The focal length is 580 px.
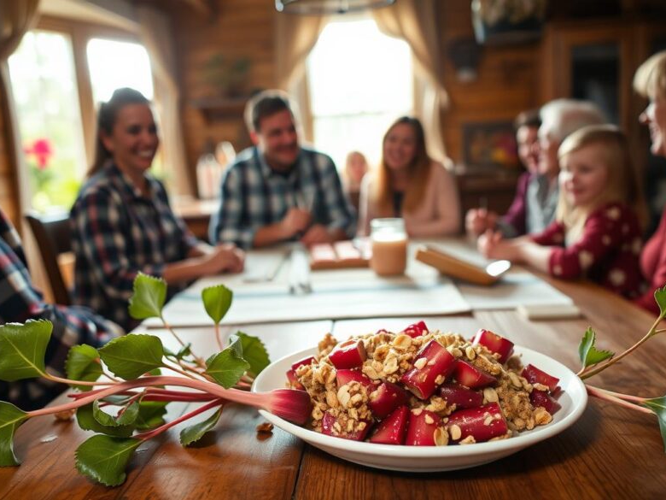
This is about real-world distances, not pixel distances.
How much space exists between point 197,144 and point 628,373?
13.7ft

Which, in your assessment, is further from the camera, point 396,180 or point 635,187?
point 396,180

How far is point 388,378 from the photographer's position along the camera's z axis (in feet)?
1.87

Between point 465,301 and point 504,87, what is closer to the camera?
point 465,301

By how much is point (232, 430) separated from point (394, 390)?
21 centimetres

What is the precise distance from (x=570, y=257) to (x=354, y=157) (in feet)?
7.72

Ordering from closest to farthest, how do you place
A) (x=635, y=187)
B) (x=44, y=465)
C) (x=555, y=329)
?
(x=44, y=465), (x=555, y=329), (x=635, y=187)

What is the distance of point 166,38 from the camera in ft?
14.1

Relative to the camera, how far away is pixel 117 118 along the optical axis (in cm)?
185

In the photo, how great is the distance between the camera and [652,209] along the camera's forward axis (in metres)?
3.73

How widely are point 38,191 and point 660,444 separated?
3843 millimetres

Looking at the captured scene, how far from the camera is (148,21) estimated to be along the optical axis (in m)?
4.16

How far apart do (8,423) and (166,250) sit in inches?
56.6

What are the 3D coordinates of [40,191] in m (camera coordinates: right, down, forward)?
(-1.89, -0.38, 3.67)

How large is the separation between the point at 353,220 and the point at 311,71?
2.42 metres

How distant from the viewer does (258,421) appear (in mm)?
673

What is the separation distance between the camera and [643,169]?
3749 mm

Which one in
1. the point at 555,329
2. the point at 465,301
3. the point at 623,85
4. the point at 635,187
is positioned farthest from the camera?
the point at 623,85

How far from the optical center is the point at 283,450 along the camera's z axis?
599 mm

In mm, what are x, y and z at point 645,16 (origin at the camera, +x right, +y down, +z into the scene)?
(1970, -1473, 3688)

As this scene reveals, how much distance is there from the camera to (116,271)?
5.39 feet

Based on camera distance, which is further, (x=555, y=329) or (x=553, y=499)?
(x=555, y=329)

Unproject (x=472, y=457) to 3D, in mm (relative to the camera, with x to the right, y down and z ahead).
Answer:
(121, 179, 501)
